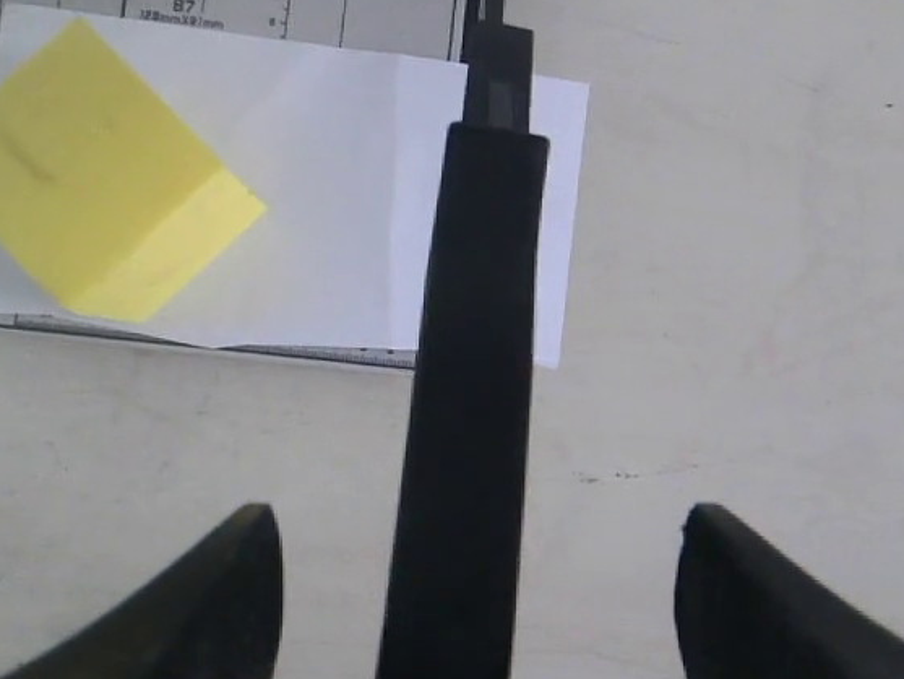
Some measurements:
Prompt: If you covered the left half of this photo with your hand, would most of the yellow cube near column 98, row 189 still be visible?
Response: No

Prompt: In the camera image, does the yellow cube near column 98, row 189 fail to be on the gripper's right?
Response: Yes

